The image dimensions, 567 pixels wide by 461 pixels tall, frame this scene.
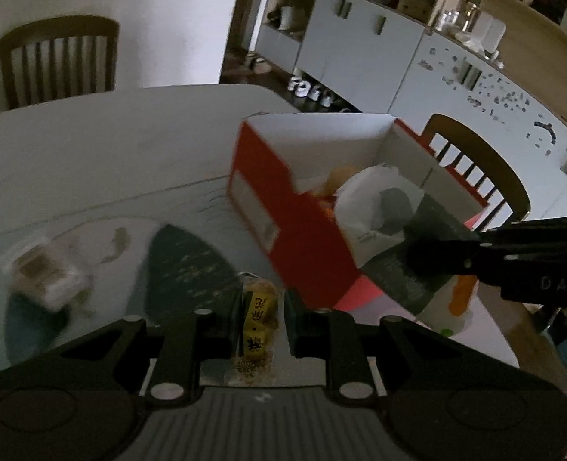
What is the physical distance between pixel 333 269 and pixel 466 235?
0.392 feet

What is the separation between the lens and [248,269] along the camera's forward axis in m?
0.340

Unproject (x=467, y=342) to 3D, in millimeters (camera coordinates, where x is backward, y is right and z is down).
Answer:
(-353, 243, 147)

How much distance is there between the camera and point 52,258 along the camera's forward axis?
0.749ft

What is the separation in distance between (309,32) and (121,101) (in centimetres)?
234.5

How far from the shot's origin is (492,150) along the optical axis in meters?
0.833

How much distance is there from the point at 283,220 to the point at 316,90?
250.1 cm

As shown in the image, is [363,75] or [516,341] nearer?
[516,341]

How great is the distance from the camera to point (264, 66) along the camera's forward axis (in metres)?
2.691

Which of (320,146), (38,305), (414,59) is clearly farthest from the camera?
(414,59)

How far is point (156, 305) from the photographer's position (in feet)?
0.921

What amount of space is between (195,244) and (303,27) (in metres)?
2.876

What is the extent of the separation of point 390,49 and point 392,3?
0.533 metres

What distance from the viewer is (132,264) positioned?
11.83 inches

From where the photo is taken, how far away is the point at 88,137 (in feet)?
1.325

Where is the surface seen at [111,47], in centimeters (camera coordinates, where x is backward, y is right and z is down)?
(-86.2, -58.6, -62.9)

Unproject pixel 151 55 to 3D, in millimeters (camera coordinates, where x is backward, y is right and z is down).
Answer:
(-1086, -528, -708)

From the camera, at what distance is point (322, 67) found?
2346mm

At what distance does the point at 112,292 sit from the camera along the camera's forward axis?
273 millimetres

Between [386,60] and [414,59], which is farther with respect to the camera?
[386,60]

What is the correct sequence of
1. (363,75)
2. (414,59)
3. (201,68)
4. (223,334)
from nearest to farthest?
(223,334)
(201,68)
(414,59)
(363,75)

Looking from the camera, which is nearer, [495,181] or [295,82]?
[495,181]

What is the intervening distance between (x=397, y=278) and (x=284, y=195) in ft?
0.509
